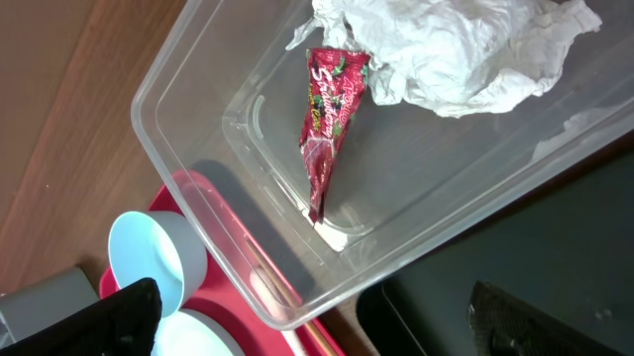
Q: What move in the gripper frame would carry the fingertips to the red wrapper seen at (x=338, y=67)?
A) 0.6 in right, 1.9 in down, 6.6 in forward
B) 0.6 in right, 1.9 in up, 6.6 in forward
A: B
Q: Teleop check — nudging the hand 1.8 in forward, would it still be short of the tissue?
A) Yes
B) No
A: A
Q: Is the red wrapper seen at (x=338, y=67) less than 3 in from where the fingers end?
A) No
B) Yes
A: A
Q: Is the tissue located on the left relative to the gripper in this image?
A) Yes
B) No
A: B
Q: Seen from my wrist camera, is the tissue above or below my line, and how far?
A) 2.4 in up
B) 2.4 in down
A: A
